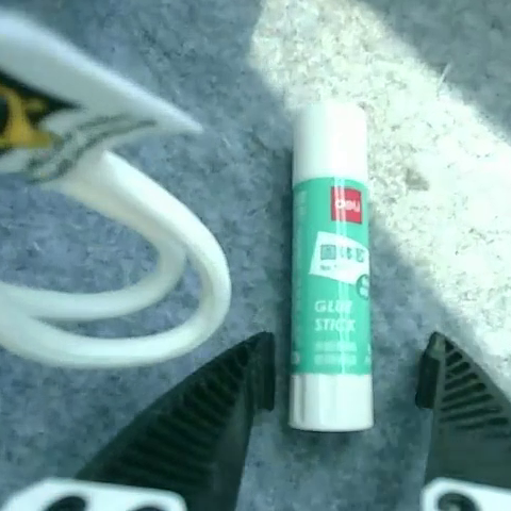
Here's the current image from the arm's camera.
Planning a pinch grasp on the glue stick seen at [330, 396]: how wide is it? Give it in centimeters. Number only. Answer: 1.9
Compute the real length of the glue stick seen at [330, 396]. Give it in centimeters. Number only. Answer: 8.2
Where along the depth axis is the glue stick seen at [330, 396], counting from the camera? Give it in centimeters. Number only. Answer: 10.8
